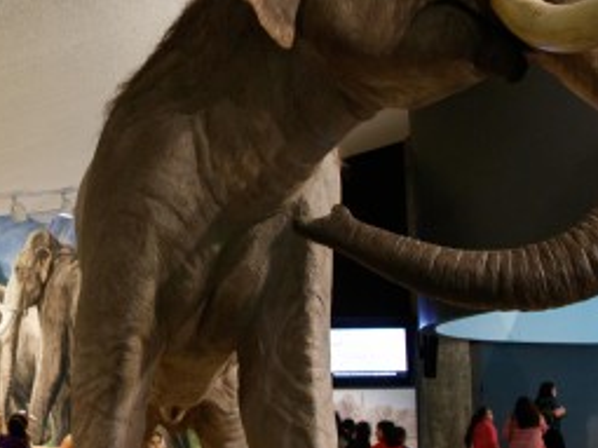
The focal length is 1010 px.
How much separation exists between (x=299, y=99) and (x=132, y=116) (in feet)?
2.01

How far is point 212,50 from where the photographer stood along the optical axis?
2.99m

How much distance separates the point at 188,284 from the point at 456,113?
24.3ft

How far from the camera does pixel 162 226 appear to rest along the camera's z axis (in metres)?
2.97

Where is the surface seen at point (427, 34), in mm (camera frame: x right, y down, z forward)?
(295, -445, 2443)

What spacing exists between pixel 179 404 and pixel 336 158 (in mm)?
1184

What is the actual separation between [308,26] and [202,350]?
118 cm

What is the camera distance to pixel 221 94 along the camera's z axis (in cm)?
293

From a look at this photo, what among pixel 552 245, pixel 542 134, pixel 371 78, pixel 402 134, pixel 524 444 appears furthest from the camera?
pixel 402 134

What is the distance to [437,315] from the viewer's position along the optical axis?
36.1ft

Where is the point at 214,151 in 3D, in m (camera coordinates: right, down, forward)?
(-0.25, -0.21, 2.94)

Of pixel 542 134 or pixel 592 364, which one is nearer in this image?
pixel 542 134

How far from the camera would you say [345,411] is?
551 inches

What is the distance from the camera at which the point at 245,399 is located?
316cm

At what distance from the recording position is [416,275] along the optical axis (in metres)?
2.08

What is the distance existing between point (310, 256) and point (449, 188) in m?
7.18

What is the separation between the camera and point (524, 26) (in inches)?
86.9

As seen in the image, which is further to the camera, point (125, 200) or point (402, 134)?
point (402, 134)

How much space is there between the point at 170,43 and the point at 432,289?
142cm

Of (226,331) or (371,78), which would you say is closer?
(371,78)

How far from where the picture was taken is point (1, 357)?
40.0 feet

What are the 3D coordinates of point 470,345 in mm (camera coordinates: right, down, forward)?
(2443, 1776, 15189)

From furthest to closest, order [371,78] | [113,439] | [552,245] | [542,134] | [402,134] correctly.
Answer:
[402,134]
[542,134]
[113,439]
[371,78]
[552,245]
